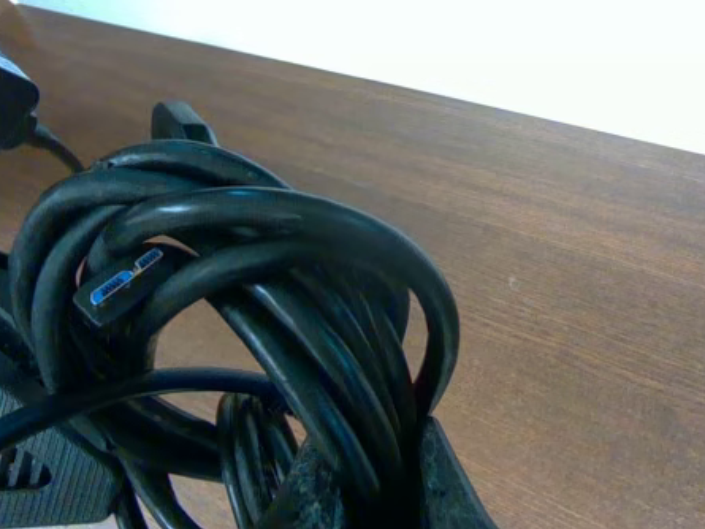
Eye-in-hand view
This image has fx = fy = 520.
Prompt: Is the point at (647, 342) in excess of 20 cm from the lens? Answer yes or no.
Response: yes

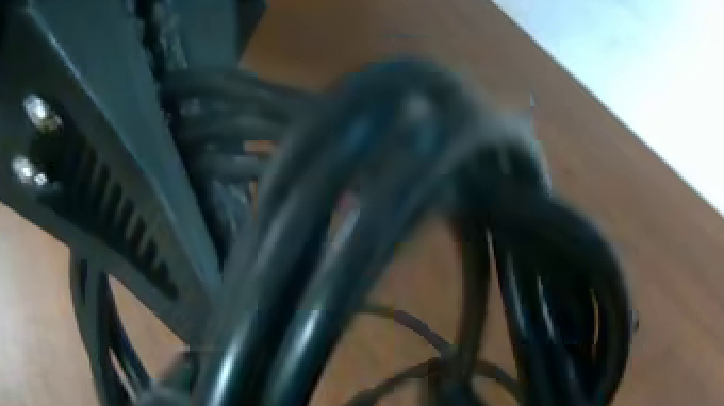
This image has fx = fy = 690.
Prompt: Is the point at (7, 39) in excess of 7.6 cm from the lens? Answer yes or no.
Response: yes

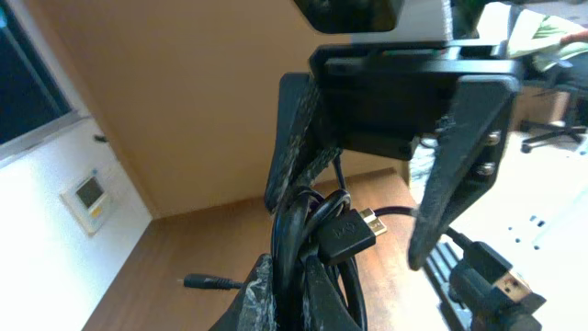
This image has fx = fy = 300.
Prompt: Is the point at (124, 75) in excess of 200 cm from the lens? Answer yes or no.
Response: no

